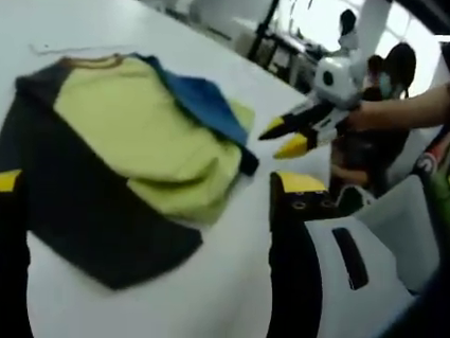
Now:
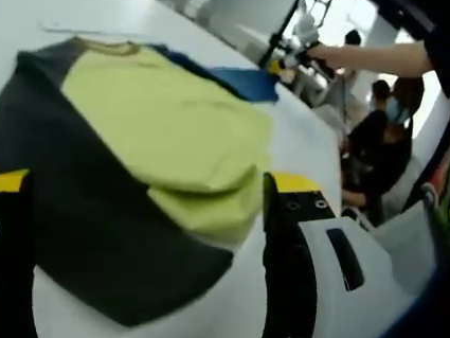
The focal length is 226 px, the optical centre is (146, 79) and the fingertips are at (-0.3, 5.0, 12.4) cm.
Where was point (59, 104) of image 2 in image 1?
[52, 120]
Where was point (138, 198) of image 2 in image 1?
[119, 189]
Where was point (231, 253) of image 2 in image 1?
[198, 231]
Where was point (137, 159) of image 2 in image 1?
[118, 158]
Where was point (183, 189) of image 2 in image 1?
[157, 179]
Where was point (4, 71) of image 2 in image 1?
[5, 98]
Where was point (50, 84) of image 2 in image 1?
[44, 104]
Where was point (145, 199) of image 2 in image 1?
[125, 190]
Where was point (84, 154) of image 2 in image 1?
[74, 157]
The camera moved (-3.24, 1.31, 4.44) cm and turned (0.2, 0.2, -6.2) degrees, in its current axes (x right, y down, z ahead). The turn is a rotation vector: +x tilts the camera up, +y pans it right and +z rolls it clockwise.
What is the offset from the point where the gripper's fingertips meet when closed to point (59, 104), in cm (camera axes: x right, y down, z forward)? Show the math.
Same point in image 1: (52, 120)
Lens distortion: too large to triangulate
Depth by eye ≈ 20.6 cm
Right of the camera ≈ -8.4 cm
Down from the camera ≈ 2.4 cm
Offset = (right, down, depth) − fingertips = (-8.4, 2.4, 20.6) − (-0.3, 5.0, 12.4) = (-8.1, -2.6, 8.2) cm
Would closing now pinch that exact spot? no
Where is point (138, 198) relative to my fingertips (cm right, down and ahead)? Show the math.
Same point in image 1: (119, 189)
Lens distortion: too large to triangulate
Depth by eye ≈ 15.2 cm
Right of the camera ≈ -0.6 cm
Down from the camera ≈ 8.9 cm
Offset = (right, down, depth) − fingertips = (-0.6, 8.9, 15.2) − (-0.3, 5.0, 12.4) = (-0.3, 3.9, 2.8) cm
Would closing now pinch that exact spot? no
